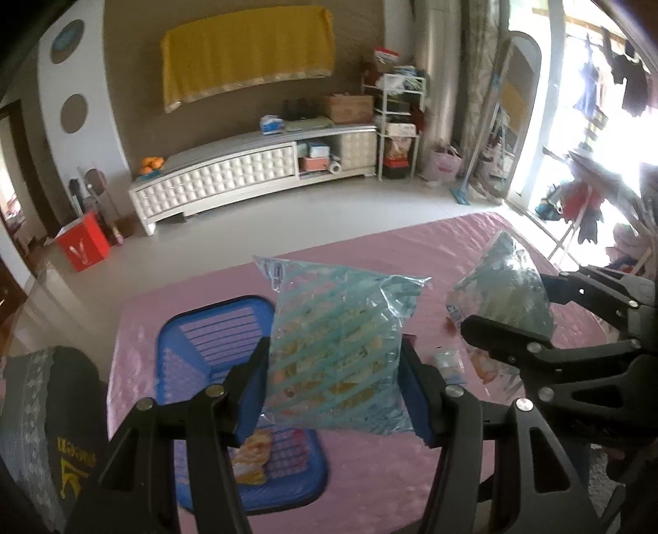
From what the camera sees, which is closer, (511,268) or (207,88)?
(511,268)

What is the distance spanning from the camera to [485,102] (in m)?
1.35

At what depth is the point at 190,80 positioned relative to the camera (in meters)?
1.04

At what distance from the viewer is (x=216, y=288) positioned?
504mm

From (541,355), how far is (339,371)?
0.09m

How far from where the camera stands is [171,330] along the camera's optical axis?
11.57 inches

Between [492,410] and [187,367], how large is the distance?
0.38 m

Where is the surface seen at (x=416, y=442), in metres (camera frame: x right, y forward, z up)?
(0.121, 0.292, -0.244)

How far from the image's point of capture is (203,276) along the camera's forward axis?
0.53m

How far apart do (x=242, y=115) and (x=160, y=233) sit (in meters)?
1.00

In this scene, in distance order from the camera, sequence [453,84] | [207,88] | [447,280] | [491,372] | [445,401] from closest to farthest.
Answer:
[445,401], [491,372], [447,280], [207,88], [453,84]

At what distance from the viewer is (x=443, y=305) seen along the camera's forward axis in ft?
1.51

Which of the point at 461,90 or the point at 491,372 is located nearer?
the point at 491,372

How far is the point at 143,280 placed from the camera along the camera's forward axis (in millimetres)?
1133

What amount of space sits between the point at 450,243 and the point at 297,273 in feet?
1.93

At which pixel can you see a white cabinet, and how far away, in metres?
(246,173), 1.435 metres

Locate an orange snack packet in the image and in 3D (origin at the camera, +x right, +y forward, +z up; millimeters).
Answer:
[249, 456], at (-118, 272, -256)

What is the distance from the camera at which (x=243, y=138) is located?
1.41 metres

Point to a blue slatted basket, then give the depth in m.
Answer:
(197,349), 0.339 m

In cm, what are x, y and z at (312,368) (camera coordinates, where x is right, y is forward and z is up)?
(-0.7, 8.1, -3.2)
